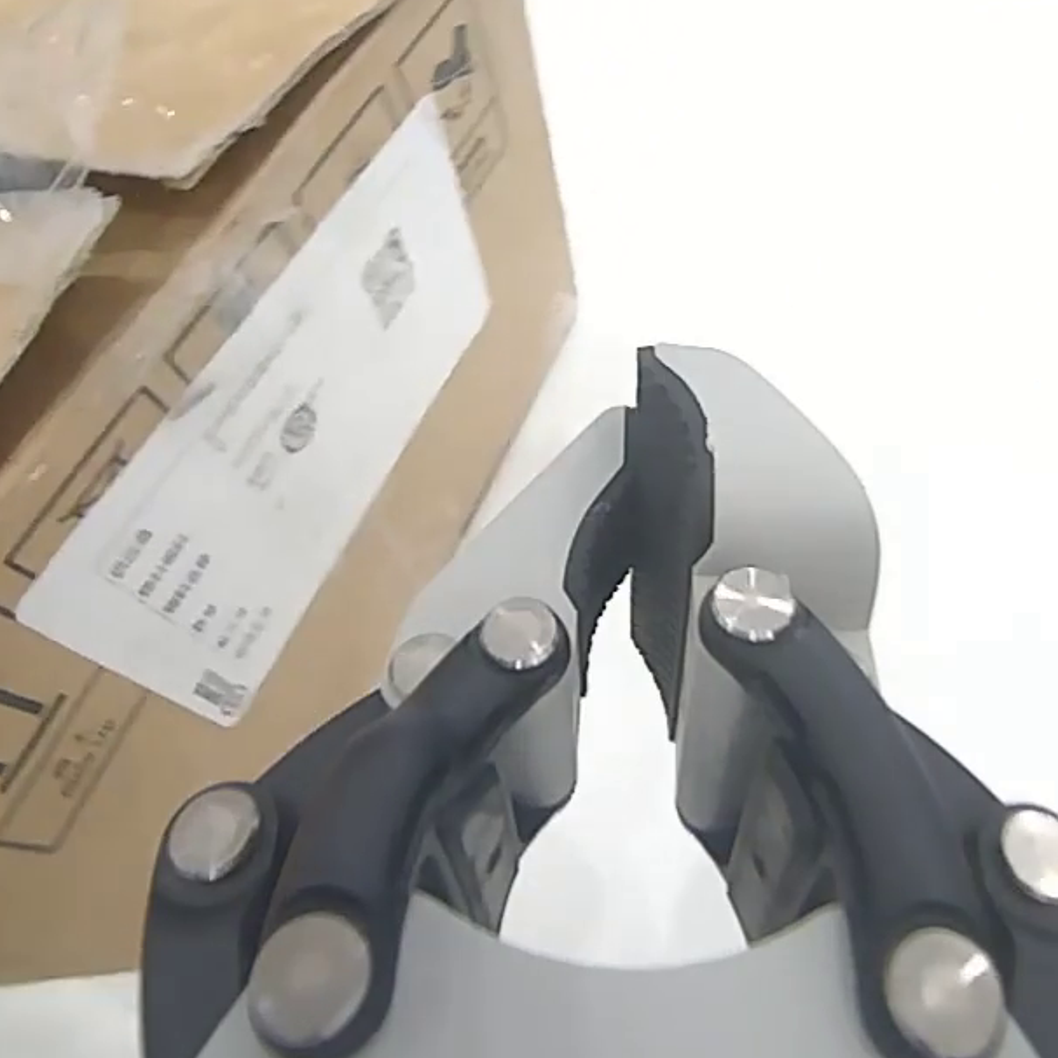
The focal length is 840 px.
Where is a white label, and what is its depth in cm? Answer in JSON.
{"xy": [192, 570], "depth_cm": 15.9}
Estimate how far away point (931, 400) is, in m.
0.302
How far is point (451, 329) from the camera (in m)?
0.226
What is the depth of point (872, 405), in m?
0.302
